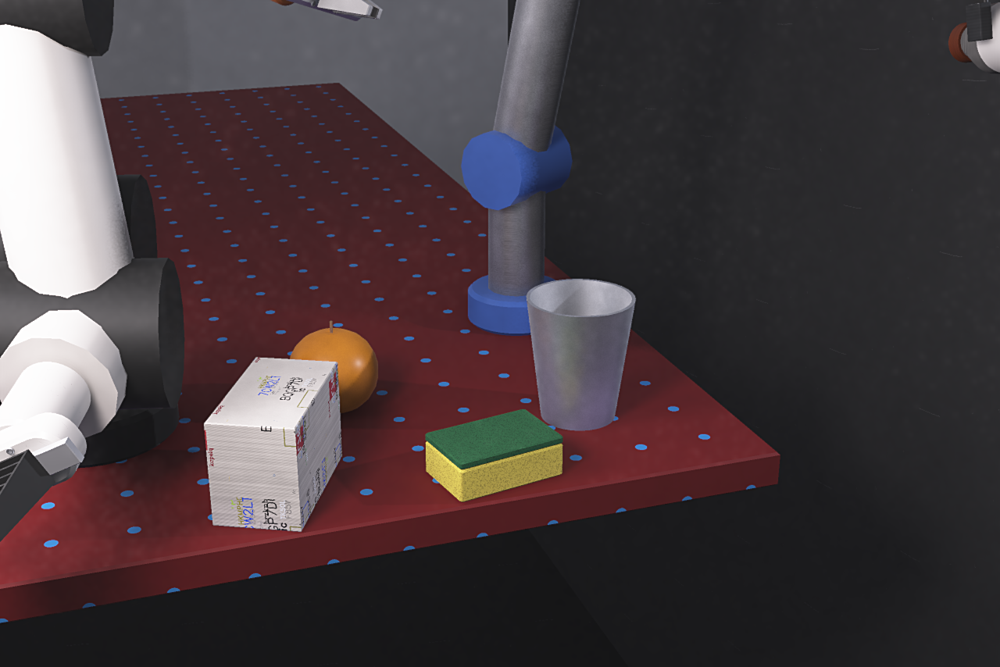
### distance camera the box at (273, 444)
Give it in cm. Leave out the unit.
93.4

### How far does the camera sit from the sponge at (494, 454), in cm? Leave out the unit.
99.8

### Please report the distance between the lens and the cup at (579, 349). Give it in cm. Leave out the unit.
107.3

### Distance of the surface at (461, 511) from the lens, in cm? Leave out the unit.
99.4

